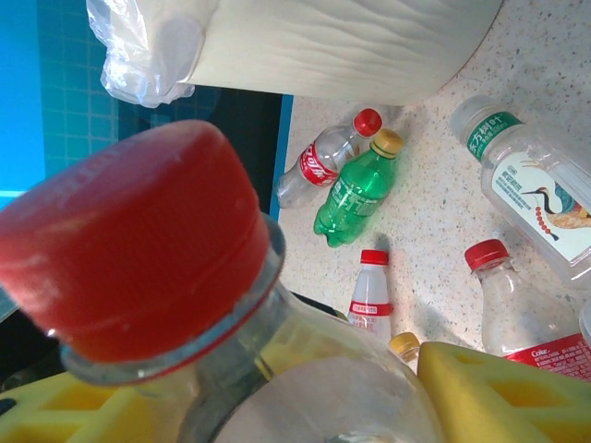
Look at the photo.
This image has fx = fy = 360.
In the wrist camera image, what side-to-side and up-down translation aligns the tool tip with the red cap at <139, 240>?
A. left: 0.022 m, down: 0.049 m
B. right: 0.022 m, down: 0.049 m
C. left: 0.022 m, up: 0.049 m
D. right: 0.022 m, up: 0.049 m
C

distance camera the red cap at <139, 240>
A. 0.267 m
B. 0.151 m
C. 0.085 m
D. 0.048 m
D

